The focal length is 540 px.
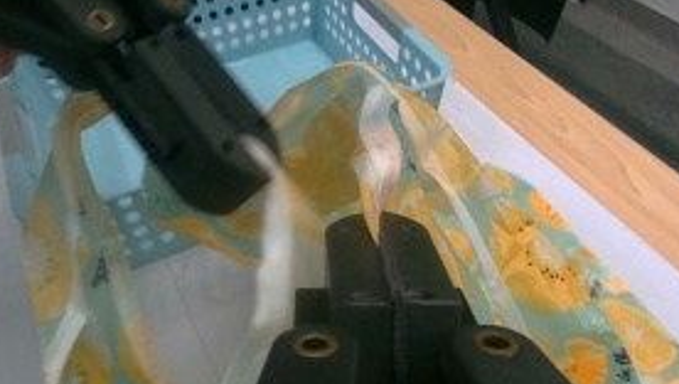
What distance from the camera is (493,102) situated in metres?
0.515

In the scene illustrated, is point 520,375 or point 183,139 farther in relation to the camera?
point 183,139

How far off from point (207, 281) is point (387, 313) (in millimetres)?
302

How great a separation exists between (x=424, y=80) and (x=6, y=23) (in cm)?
32.5

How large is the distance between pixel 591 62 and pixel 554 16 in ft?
1.041

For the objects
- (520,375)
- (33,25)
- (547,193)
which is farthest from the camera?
(547,193)

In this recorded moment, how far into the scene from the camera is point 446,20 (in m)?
0.608

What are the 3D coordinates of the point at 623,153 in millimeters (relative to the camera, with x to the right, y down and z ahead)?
(244, -32, 467)

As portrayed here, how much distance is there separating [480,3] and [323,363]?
167.8 cm

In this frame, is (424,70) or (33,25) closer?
(33,25)

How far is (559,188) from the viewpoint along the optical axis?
1.356 ft

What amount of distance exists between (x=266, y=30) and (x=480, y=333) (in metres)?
0.488

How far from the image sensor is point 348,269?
8.9cm

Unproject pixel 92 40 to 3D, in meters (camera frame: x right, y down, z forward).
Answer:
(-0.050, -0.031, 0.109)

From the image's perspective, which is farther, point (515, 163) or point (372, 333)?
point (515, 163)

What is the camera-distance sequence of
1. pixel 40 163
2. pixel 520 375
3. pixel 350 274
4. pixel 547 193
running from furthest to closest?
pixel 547 193 → pixel 40 163 → pixel 350 274 → pixel 520 375

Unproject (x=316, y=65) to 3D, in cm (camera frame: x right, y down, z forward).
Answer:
(-2.3, -12.0, 51.9)

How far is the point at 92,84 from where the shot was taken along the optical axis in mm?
118

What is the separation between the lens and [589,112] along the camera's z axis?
50.4 centimetres

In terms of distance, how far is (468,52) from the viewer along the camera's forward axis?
56.8 centimetres

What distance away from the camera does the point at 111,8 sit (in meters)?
0.115

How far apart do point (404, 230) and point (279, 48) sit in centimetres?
45.7

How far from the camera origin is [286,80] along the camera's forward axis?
0.507 metres
